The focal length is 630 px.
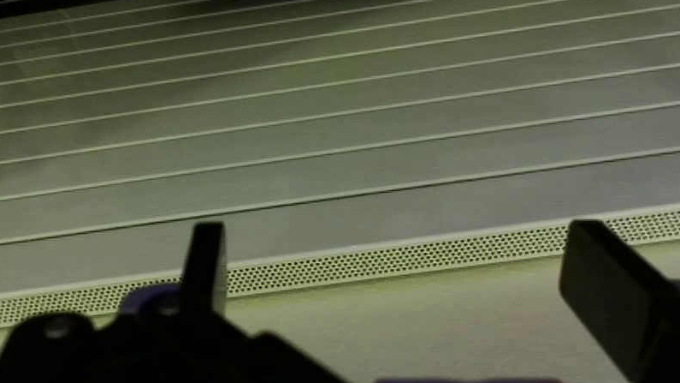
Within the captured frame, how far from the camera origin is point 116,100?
774 millimetres

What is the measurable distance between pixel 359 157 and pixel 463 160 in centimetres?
9.8

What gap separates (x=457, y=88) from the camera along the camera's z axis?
72.1cm

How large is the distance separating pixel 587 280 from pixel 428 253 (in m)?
0.370

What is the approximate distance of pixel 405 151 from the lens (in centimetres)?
62.8

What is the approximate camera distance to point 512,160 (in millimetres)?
603

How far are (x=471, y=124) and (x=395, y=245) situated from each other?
19.8cm

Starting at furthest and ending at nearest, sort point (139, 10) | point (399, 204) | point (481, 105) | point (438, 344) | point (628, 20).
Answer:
point (139, 10) > point (628, 20) > point (481, 105) > point (399, 204) > point (438, 344)

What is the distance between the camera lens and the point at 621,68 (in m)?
0.724

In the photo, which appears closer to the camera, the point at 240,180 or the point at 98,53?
the point at 240,180

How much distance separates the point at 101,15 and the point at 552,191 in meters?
0.824

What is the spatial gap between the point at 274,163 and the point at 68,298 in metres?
0.233

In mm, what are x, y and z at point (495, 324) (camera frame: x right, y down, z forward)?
(115, 99, 483)

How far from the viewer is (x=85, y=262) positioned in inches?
20.75

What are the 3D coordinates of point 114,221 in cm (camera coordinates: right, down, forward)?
(-21.1, 2.8, 57.0)

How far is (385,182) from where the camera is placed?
59.1cm

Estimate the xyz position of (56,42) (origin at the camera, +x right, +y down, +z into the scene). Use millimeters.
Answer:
(-457, -240, 969)

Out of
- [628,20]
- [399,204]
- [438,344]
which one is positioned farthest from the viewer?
[628,20]

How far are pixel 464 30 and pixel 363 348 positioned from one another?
0.524 metres

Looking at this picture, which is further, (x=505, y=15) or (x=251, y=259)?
(x=505, y=15)

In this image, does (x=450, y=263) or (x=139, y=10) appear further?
(x=139, y=10)

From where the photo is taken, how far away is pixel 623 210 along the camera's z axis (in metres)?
0.532

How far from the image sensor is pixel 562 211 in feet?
1.767
